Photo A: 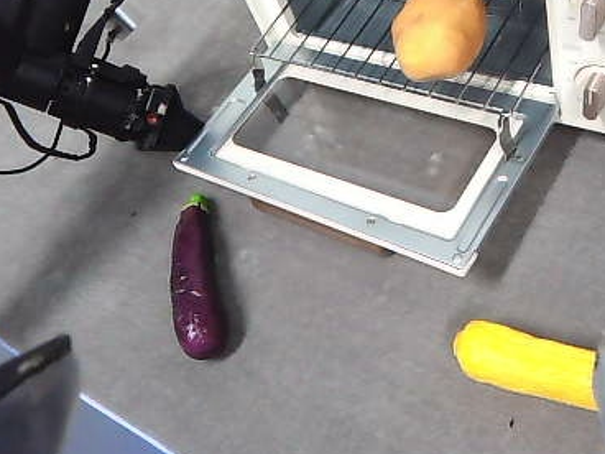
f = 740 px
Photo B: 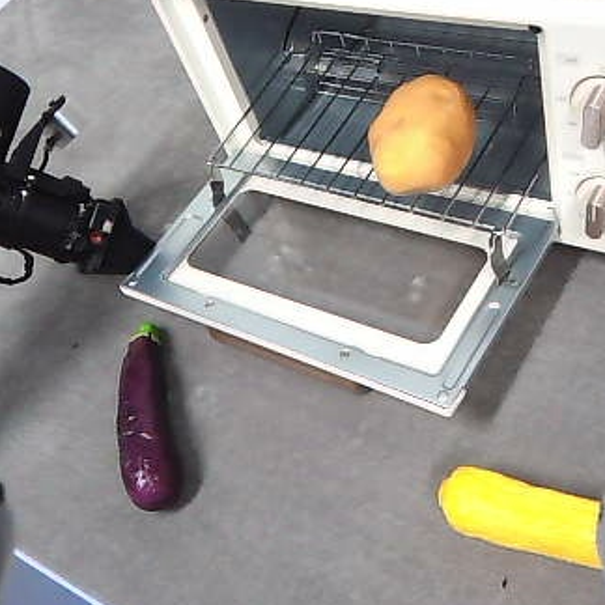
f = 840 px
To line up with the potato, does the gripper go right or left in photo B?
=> right
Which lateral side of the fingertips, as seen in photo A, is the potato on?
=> right
